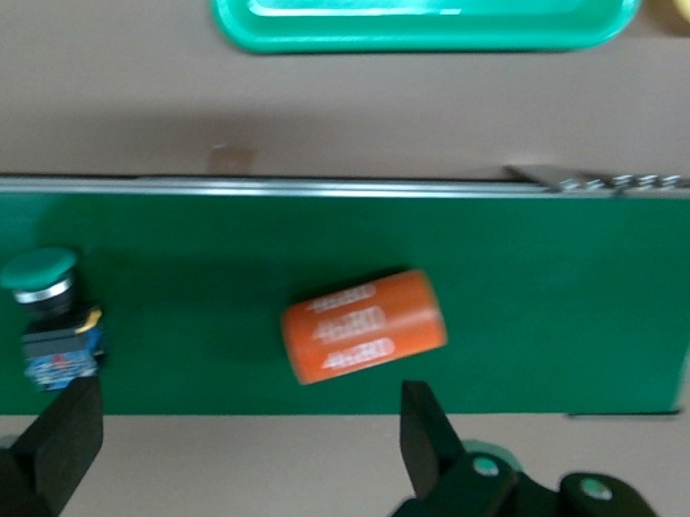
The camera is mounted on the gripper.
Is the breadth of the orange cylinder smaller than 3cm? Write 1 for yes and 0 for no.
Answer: 0
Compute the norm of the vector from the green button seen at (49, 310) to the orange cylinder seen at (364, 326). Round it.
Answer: Around 18cm, point to point.
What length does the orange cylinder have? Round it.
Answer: Maybe 9cm.
